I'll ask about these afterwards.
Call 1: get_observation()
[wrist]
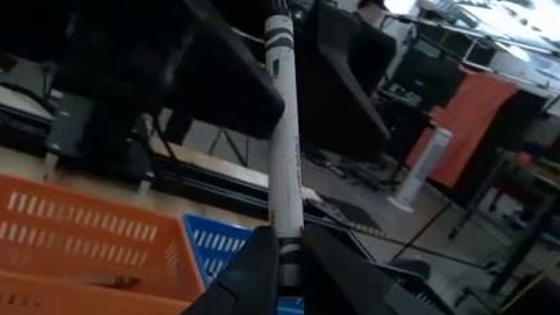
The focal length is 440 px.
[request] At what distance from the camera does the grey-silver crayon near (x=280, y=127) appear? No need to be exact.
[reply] 11 centimetres
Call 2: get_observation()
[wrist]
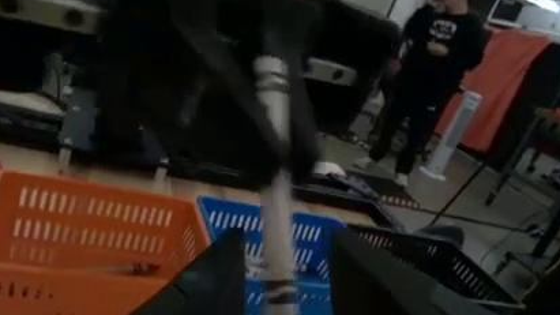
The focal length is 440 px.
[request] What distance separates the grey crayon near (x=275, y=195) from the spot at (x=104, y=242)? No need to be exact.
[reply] 27 centimetres
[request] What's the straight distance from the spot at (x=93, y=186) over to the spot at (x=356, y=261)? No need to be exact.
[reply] 29 centimetres
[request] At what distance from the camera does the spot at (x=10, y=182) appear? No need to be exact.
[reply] 30 centimetres
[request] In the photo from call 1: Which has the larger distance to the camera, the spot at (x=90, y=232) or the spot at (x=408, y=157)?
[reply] the spot at (x=408, y=157)
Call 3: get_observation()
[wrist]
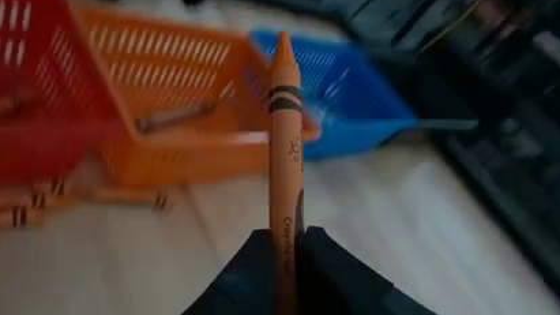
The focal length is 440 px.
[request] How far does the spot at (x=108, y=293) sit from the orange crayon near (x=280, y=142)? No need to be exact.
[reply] 15 centimetres
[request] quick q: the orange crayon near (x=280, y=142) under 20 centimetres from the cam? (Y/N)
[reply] Y
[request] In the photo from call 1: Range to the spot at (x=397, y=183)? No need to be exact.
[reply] 489 centimetres
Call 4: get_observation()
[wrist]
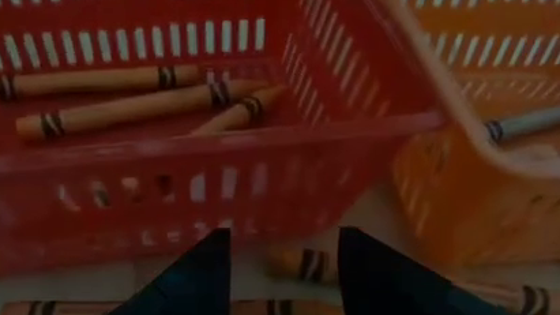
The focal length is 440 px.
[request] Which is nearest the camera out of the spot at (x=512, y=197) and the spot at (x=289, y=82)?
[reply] the spot at (x=512, y=197)
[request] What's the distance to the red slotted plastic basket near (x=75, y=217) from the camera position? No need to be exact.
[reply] 10 centimetres
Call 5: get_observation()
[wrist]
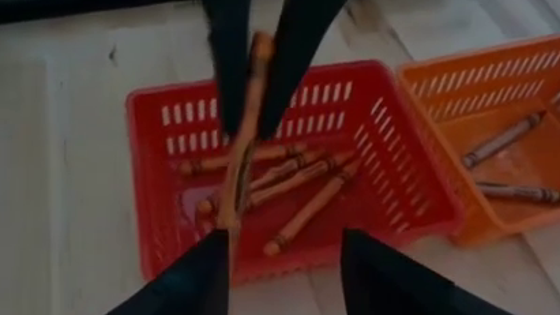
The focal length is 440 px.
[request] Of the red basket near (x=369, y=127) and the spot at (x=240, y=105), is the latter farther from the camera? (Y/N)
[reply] N
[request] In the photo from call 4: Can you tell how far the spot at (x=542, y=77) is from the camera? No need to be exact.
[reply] 20 centimetres
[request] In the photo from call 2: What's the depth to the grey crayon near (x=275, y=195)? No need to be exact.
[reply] 13 centimetres
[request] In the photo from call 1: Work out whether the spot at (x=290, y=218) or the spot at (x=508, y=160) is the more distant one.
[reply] the spot at (x=508, y=160)
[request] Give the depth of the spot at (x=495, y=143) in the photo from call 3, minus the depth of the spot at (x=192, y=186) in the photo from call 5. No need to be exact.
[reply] 252 centimetres
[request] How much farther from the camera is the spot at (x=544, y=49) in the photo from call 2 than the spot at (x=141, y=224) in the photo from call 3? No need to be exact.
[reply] 446 centimetres
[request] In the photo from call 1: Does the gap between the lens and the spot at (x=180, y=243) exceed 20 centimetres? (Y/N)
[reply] Y
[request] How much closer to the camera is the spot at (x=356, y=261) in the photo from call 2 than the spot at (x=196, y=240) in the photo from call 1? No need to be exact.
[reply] 31 centimetres
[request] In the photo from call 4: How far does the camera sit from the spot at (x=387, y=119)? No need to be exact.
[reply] 9 centimetres
